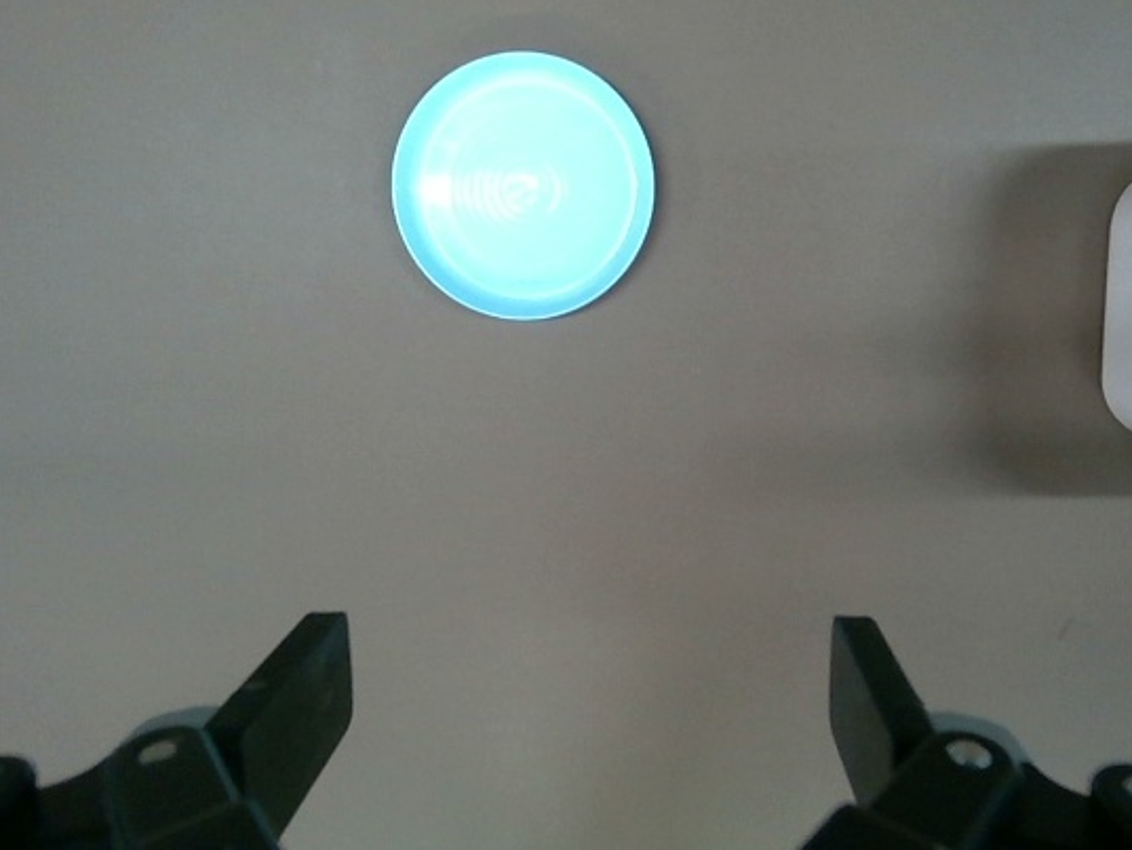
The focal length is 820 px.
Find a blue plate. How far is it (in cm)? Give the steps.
Position in the image: (523, 163)
Edge pixels: (522, 53), (522, 319)
Span in pixels = 319 − 53 = 266 px
Physical span ≈ 18.7 cm
Distance from the camera = focal length × physical span / span in pixels = 820 × 18.7 / 266 = 57.6 cm
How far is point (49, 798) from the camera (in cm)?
10.5
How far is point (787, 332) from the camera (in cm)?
60.2
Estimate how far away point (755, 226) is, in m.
0.59
